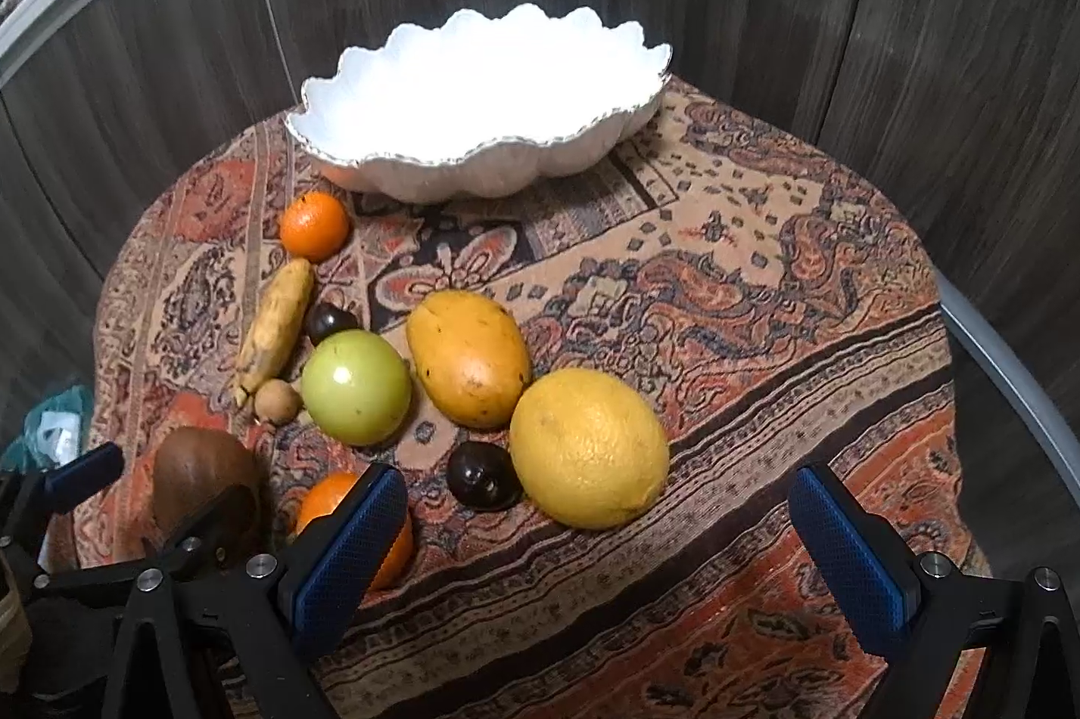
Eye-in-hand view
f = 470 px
In a mirror-image copy of this photo, is the lemon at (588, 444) to the left or right of the green apple? Left.
If every pixel's x is replaced by image width minus x, does the green apple then sit to the left or right of the lemon? Right.
